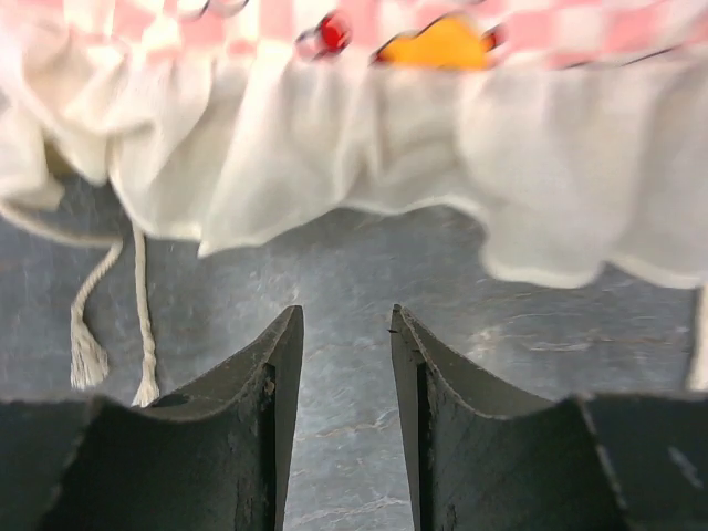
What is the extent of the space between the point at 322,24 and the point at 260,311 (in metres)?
0.176

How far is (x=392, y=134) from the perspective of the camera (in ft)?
0.559

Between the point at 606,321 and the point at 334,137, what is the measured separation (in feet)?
0.618

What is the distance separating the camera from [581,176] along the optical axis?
0.159 m

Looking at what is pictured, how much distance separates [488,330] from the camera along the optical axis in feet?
0.837

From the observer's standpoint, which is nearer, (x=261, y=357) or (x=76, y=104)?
(x=261, y=357)

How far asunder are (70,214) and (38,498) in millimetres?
330

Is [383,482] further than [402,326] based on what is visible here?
Yes

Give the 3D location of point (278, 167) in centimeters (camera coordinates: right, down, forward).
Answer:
(-2.9, -3.9, 17.2)

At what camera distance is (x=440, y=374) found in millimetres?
90

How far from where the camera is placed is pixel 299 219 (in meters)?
0.203

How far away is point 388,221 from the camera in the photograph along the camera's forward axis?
268 mm

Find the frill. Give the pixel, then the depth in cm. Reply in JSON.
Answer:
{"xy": [360, 166], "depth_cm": 18.0}

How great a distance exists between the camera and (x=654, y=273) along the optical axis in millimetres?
185

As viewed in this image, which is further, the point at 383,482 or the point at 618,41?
the point at 383,482

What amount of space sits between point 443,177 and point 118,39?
0.142 metres

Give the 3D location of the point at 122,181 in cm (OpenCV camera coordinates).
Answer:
(-9.7, -3.6, 18.2)

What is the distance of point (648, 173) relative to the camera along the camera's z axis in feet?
0.529
